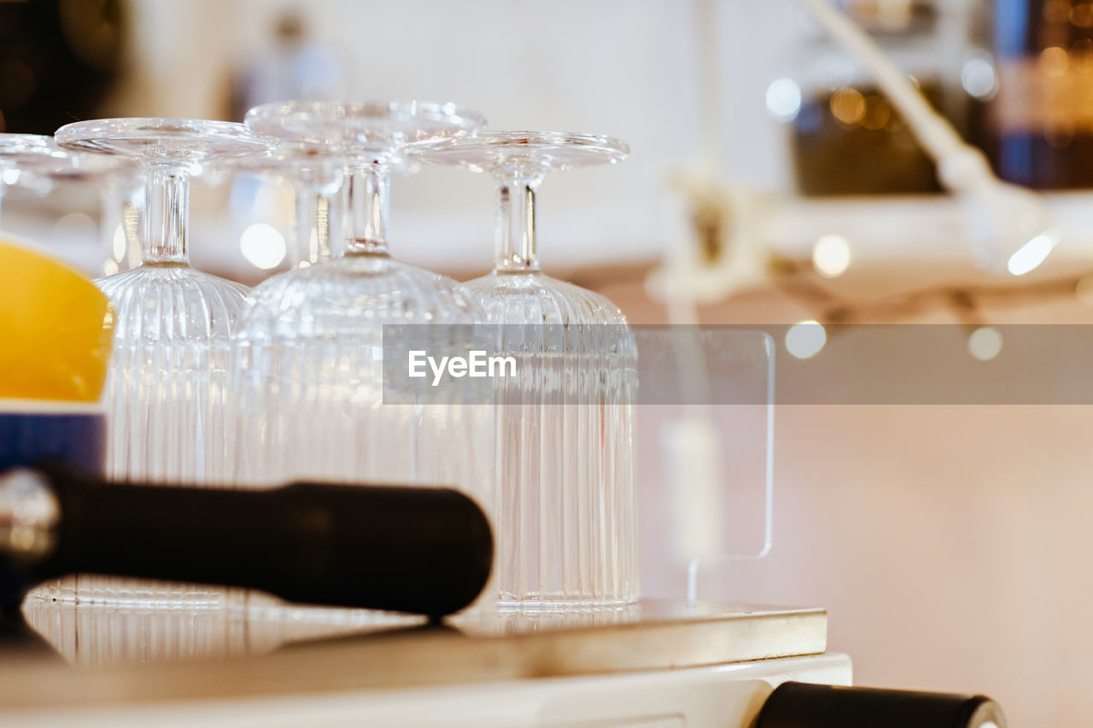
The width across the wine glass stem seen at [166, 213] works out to 1.4 centimetres.
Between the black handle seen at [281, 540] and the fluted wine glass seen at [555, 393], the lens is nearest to the black handle.
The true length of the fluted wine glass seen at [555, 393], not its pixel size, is 14.9 centimetres.
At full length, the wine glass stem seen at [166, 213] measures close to 3.2 centimetres.
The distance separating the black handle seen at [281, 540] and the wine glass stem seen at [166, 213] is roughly 18.0 centimetres.
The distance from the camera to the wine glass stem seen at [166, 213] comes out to 64.7 centimetres.
